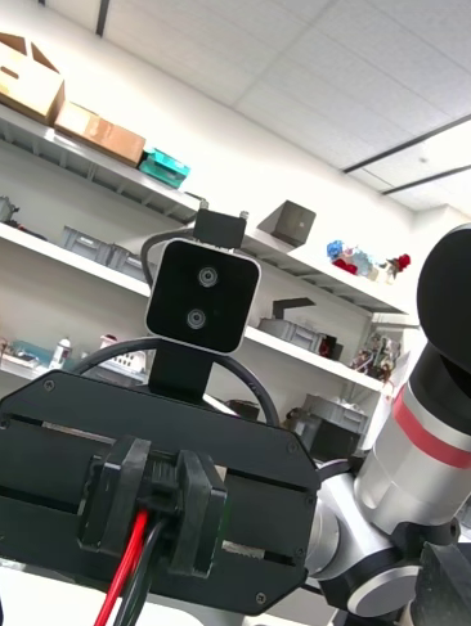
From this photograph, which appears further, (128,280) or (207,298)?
(128,280)

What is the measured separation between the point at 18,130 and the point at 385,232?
2.409 metres

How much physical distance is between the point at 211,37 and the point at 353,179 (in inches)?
54.41

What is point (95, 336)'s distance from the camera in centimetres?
269.8

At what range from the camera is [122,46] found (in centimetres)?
294.7

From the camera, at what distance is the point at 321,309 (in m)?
3.280

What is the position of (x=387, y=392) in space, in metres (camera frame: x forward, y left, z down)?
(2.959, -0.889, 0.469)

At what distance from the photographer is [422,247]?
3553 mm

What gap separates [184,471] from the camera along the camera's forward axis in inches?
5.60

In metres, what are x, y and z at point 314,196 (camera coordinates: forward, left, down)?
(3.395, -0.521, -0.773)

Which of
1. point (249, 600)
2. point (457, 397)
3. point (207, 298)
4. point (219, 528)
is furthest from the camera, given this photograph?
point (457, 397)

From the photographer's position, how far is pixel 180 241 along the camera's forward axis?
0.691 ft

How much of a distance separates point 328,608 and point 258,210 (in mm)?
2457

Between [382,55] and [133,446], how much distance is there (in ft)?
8.995

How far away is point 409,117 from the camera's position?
2.824 meters

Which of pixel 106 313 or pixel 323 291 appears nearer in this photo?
pixel 106 313

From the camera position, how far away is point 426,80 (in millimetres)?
2524
